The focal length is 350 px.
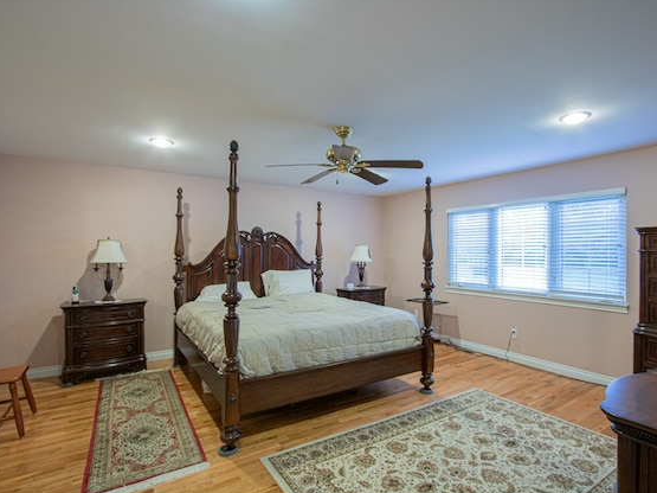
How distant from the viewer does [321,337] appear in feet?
9.78

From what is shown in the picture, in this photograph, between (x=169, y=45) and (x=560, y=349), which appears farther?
(x=560, y=349)

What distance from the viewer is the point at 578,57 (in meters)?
1.84

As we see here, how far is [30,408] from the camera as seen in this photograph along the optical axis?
3.14m

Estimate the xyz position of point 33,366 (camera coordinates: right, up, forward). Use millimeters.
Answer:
(-3260, -1330, 3964)

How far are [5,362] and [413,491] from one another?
434cm

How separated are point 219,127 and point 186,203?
7.11ft

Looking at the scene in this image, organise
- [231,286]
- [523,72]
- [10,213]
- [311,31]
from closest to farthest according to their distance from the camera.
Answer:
[311,31] < [523,72] < [231,286] < [10,213]

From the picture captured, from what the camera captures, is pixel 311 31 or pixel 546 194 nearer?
pixel 311 31

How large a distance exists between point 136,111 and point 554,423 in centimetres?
408

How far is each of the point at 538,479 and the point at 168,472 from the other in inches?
91.6

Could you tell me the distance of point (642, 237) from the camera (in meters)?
2.83

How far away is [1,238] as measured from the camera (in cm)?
383

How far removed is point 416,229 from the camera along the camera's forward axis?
5.95 metres

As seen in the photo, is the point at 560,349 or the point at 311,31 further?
the point at 560,349

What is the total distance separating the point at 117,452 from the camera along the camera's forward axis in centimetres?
249

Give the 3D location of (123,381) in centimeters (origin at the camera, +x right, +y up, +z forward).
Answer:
(-220, -144, 382)

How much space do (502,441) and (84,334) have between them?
4111 millimetres

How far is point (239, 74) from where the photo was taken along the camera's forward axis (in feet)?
6.76

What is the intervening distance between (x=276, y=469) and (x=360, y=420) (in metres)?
0.91

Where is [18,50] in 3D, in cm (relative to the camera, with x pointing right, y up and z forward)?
(-159, 101, 184)

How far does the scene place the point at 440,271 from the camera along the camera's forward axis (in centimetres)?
548

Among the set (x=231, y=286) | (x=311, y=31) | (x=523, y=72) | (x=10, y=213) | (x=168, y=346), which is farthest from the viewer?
(x=168, y=346)
